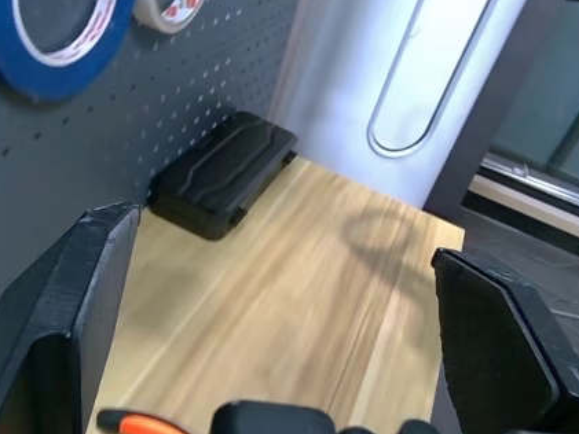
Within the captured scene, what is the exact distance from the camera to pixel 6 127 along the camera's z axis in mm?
267

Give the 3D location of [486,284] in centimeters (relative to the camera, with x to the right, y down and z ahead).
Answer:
(3.8, 1.3, 10.8)

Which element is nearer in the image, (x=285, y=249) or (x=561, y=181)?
(x=285, y=249)

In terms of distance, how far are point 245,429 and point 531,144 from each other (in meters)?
2.03

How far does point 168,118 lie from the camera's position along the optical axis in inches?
17.27

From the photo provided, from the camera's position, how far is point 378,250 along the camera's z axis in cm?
50.8

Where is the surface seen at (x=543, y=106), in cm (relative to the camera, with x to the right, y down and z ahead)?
(81.9, -35.9, 180.5)

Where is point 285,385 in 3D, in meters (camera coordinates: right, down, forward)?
(-0.004, 0.115, 0.372)

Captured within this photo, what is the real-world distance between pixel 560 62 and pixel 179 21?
1.66m

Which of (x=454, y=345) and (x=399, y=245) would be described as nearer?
(x=454, y=345)

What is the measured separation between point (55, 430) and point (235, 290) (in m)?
0.35

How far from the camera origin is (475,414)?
4.09 inches

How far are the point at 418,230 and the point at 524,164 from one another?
155.7 centimetres

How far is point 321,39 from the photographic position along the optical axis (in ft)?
2.93

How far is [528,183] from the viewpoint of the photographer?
73.58 inches

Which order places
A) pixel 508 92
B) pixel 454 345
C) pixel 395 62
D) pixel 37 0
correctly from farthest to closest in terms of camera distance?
1. pixel 508 92
2. pixel 395 62
3. pixel 37 0
4. pixel 454 345

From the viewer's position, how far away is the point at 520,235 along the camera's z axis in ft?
5.79

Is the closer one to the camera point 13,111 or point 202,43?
point 13,111

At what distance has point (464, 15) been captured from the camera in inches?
32.30

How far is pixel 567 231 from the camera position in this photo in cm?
179.1

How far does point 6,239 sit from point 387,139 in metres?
0.75

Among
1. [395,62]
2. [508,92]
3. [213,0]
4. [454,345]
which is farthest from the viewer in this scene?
[508,92]

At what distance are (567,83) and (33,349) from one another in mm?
1938
